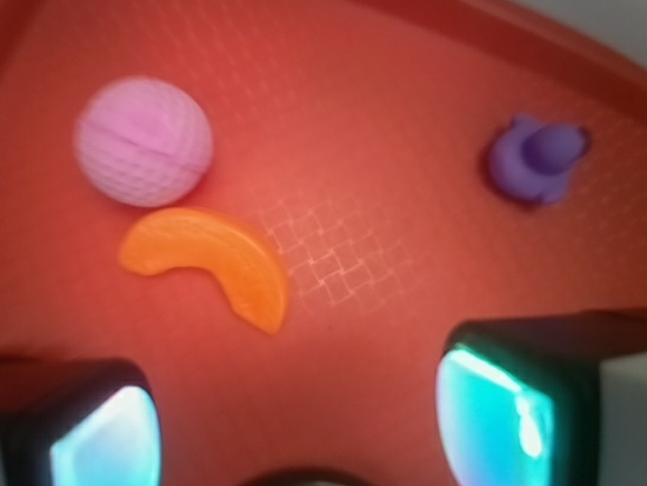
Is it point [247, 38] or point [361, 483] that's closer to the camera?
=> point [361, 483]
I want to know how far point [108, 275] is from the camera.
=> roughly 13.0 cm
Which has more distance from the camera: point [508, 192] or point [89, 283]?
=> point [508, 192]
From this vantage point, how far off is point [312, 240]?
=> roughly 14.3 cm
How far into the scene is point [525, 299], counting from the camera?
=> roughly 15.3 cm
What is the Euclidean distance between point [312, 240] and point [108, 275]?
=> roughly 7.3 cm
